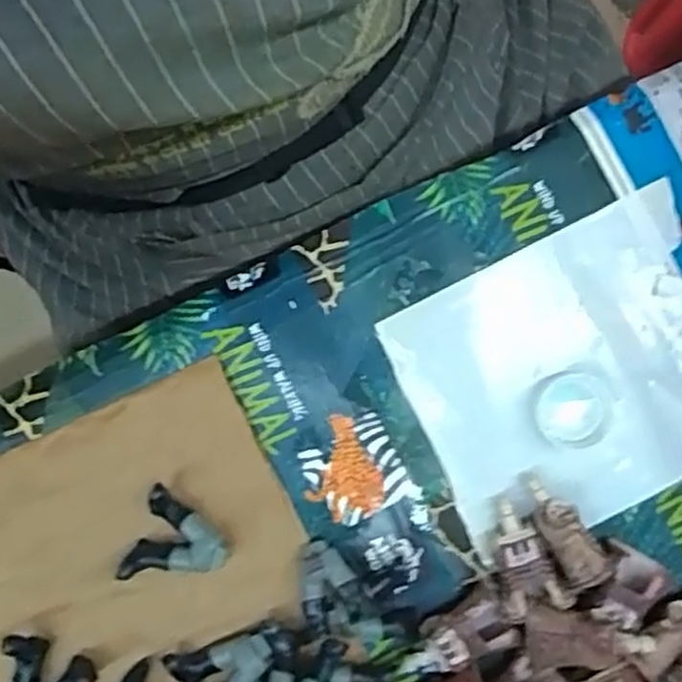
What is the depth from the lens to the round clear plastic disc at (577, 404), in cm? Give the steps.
Edge pixels: (531, 409), (613, 409)
Actual span parallel to the image plane ≈ 3.5 cm
Span in pixels = 613 - 531 = 82 px
Focal length ≈ 760 px
Depth = focal length * actual span / span in pixels = 760 * 3.5 / 82 = 32.4 cm
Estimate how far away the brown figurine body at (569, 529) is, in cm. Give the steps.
Edge pixels: (528, 482), (598, 587)
Actual span parallel to the image plane ≈ 5.3 cm
Span in pixels = sqrt((598 - 528)^2 + (587 - 482)^2) = 126 px
Depth = focal length * actual span / span in pixels = 760 * 5.3 / 126 = 32.0 cm
